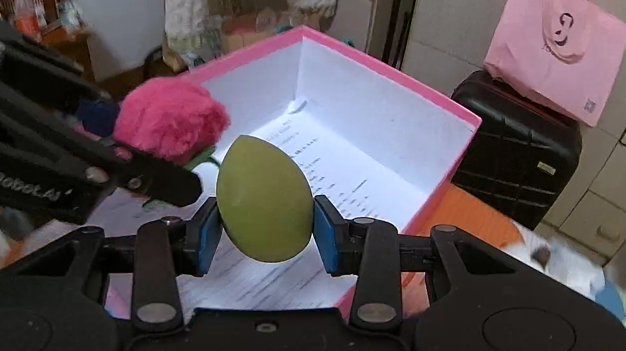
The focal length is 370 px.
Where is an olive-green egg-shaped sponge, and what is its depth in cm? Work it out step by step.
Position in the image: (264, 195)
Opposite edges: (217, 198), (312, 198)
Size in pixels = 312 - 217 = 95 px
Real size: about 3.5 cm
Depth = focal length * real size / size in pixels = 370 * 3.5 / 95 = 13.6 cm
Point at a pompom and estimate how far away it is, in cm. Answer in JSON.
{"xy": [170, 119], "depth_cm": 15.6}
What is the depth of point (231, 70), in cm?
33.7
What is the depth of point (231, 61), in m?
0.33
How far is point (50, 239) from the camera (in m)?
0.29
